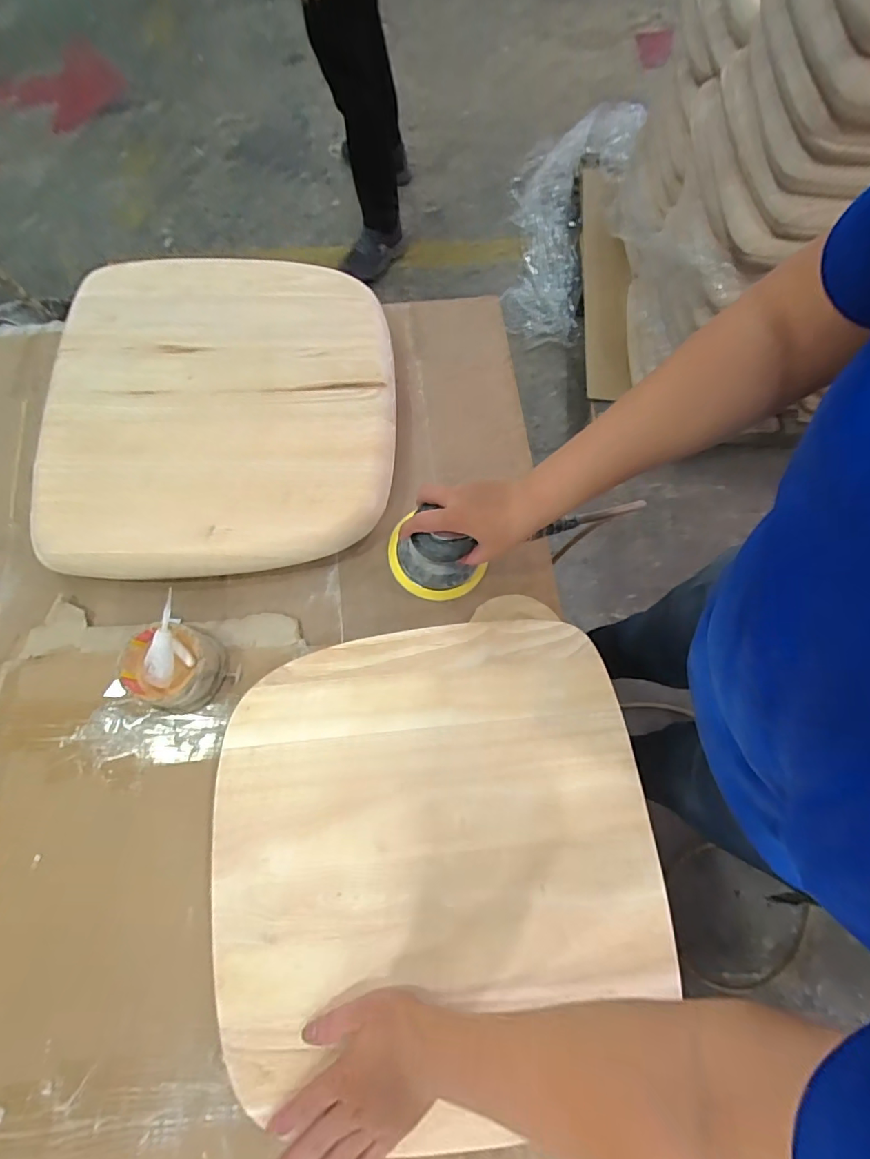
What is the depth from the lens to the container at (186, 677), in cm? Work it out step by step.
Edges: (118, 668), (226, 668)
Real size across the view ~ 11.4 cm
Size in the image = 226 - 118 = 108 px
Focal length ~ 490 px
Distance from the camera = focal length * real size / size in the image = 490 * 11.4 / 108 = 51.7 cm
